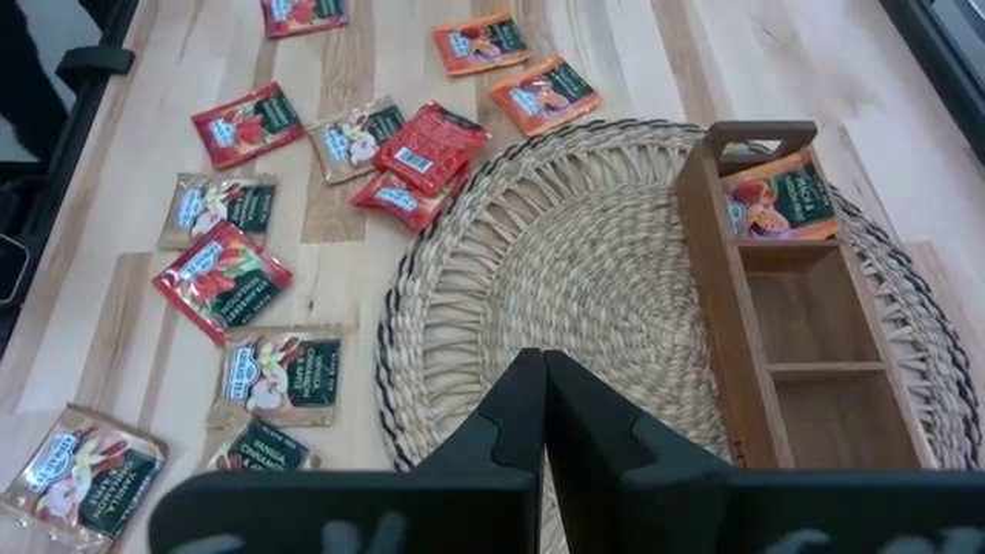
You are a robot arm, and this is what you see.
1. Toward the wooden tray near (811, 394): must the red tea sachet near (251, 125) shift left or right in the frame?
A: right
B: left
A: right
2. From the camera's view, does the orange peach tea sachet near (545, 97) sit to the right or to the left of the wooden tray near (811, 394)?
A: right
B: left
B: left
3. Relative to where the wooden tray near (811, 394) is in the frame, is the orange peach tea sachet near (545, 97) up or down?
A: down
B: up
B: up
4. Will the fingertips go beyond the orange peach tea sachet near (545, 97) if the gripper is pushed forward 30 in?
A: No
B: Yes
B: Yes
